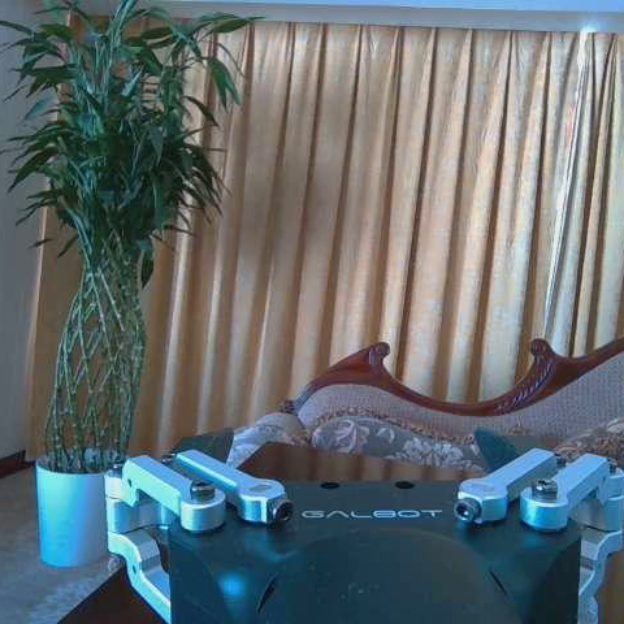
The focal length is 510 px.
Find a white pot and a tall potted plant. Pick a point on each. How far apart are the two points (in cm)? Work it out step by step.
White pot: at (72, 499), depth ≈ 177.7 cm
Tall potted plant: at (115, 122), depth ≈ 174.4 cm
Gap across the image ≈ 131.6 cm
Depth gap = 177.7 − 174.4 = 3.3 cm
Distance = √(gap across the image² + depth gap²) = √(131.6² + 3.3²) = 131.6 cm
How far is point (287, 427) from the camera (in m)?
1.68
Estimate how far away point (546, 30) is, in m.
2.29
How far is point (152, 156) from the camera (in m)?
1.79
